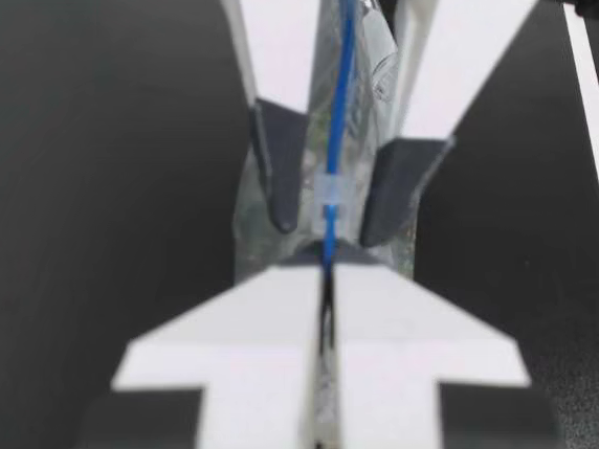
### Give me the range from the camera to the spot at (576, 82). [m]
It's roughly 0.417 m from the lens.

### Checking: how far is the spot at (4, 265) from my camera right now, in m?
The depth is 0.336 m.

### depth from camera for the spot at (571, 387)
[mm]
312 mm.

